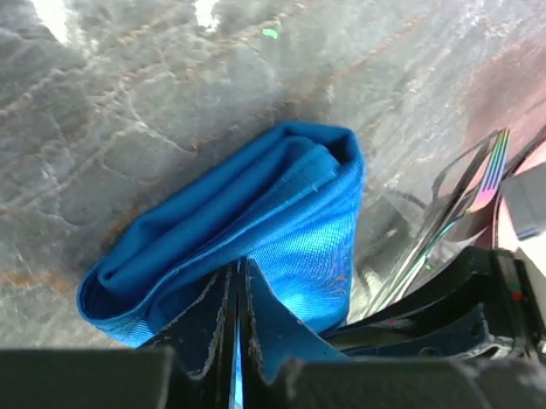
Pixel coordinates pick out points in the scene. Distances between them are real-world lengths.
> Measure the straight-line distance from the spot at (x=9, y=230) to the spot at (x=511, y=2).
Approximately 189mm.
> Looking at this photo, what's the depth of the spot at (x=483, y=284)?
It's 246mm away.
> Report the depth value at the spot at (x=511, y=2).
Estimated at 180mm.
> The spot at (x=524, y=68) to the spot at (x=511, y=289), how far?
Around 112mm, point to point.
